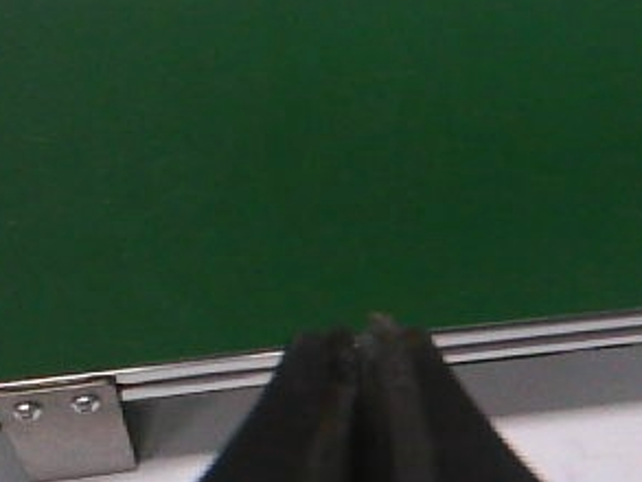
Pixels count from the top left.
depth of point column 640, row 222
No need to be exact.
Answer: About 33 centimetres
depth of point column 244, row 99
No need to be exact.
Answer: About 35 centimetres
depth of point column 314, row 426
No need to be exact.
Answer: About 9 centimetres
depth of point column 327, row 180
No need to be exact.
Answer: About 34 centimetres
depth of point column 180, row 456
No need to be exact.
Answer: About 36 centimetres
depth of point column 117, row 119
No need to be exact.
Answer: About 35 centimetres
